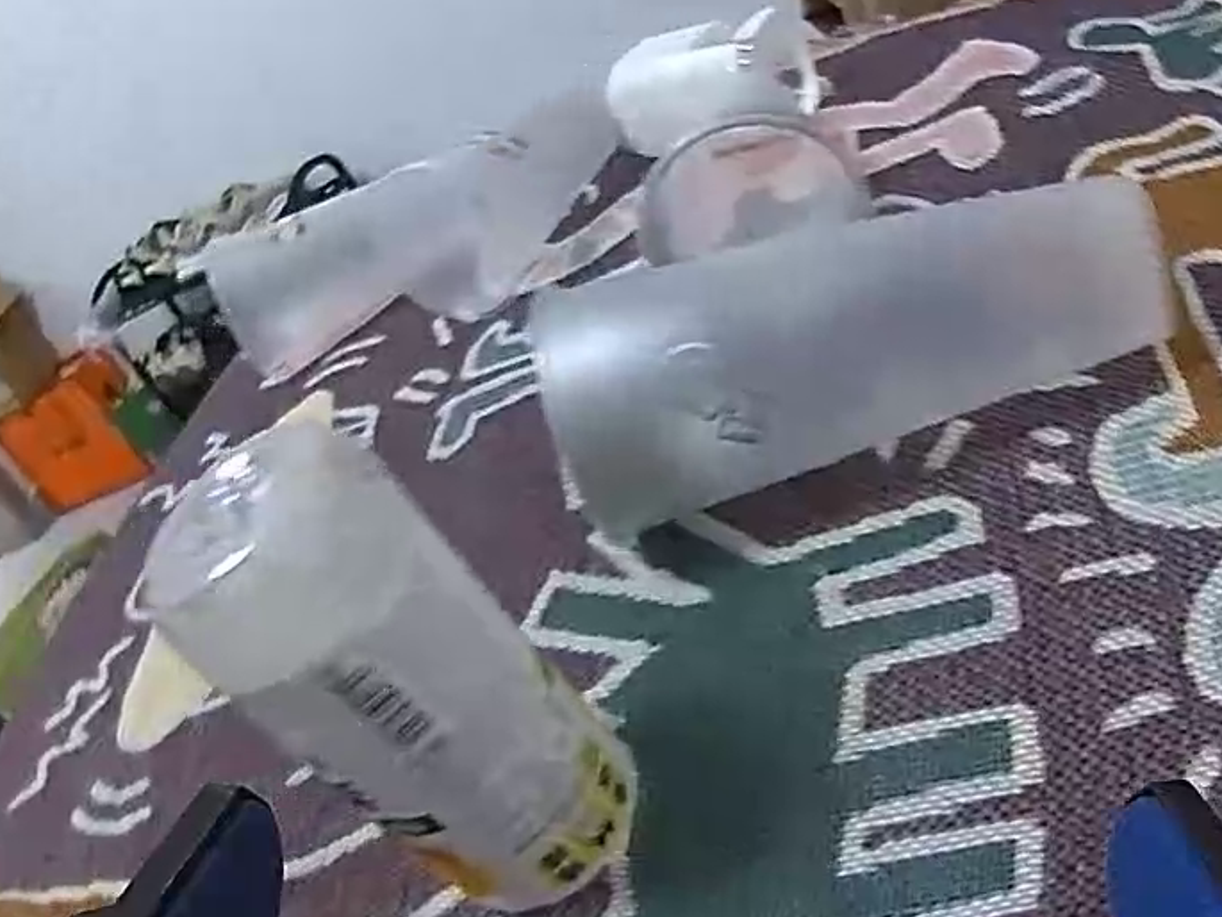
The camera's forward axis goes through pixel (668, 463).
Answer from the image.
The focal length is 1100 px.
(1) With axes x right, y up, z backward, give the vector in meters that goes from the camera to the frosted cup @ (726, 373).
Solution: (0.010, 0.033, -0.302)
